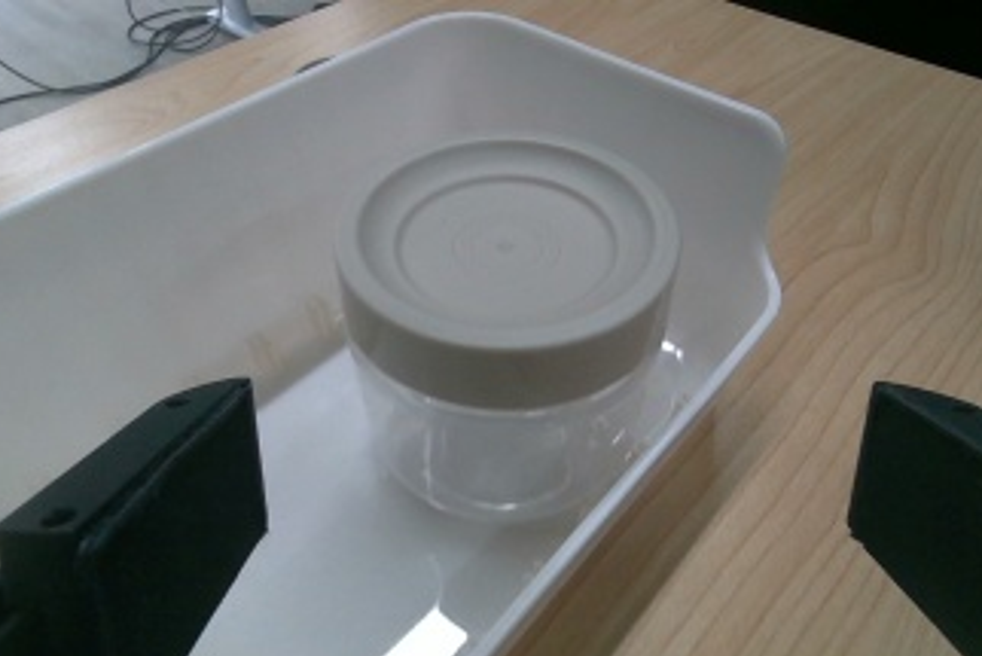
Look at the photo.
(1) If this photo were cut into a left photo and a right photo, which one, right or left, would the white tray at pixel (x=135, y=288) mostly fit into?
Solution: left
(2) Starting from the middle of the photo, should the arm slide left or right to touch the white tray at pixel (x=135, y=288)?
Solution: left
